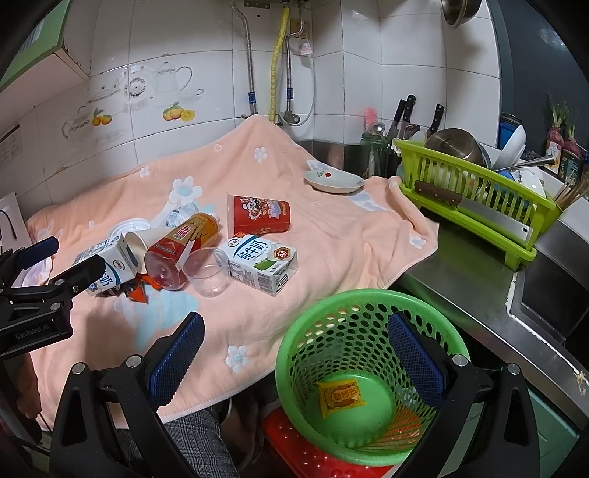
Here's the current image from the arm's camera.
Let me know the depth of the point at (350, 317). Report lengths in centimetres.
36.2 cm
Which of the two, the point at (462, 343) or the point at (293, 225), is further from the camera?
The point at (293, 225)
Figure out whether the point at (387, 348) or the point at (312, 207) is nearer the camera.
The point at (387, 348)
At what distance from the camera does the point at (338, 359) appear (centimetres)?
41.4 cm
